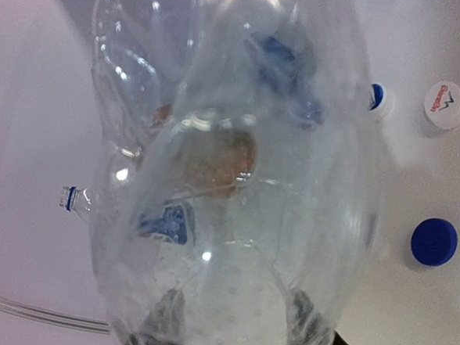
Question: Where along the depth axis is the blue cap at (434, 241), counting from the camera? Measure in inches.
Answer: 5.0

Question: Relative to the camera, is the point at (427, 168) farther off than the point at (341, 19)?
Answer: no

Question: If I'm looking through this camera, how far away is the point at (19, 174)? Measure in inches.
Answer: 20.9

